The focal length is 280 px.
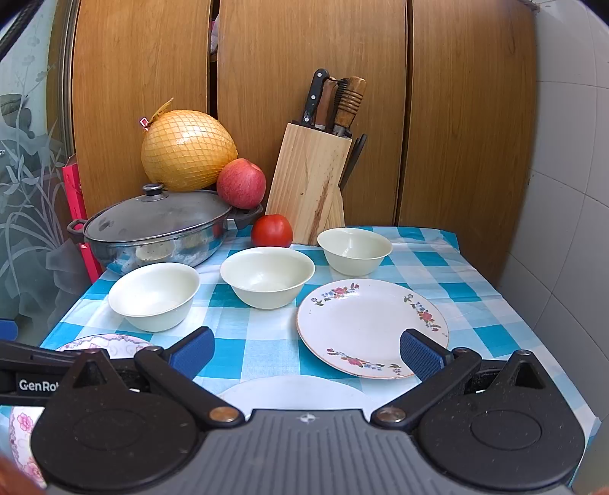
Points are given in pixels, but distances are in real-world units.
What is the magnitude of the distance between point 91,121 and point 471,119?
856 millimetres

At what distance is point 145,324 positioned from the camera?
26.6 centimetres

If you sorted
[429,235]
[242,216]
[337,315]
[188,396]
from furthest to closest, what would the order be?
1. [429,235]
2. [242,216]
3. [337,315]
4. [188,396]

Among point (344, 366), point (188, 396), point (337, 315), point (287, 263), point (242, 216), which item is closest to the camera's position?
point (188, 396)

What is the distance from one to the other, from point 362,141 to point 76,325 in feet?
1.68

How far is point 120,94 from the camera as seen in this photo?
0.43 m

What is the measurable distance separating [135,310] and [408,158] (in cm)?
55.3

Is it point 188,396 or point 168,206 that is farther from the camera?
point 168,206

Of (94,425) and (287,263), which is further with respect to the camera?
(287,263)

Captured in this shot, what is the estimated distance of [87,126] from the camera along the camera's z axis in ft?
1.50

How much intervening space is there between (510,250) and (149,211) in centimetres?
85.8

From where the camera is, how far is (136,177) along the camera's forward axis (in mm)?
533

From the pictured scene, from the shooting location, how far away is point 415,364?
11.1 centimetres

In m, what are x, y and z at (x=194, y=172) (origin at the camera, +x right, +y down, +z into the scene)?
(-0.181, -0.149, 0.416)

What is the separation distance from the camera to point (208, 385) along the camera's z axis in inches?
9.28

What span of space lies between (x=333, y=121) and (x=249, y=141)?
174 mm

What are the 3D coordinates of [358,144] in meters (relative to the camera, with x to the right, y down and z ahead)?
(0.087, -0.199, 0.437)

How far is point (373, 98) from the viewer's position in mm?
473

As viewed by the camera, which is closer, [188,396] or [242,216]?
[188,396]

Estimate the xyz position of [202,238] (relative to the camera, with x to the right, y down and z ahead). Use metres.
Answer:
(-0.149, -0.038, 0.388)

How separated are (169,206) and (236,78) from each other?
27.6 cm

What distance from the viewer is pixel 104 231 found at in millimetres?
334

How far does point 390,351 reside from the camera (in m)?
0.28
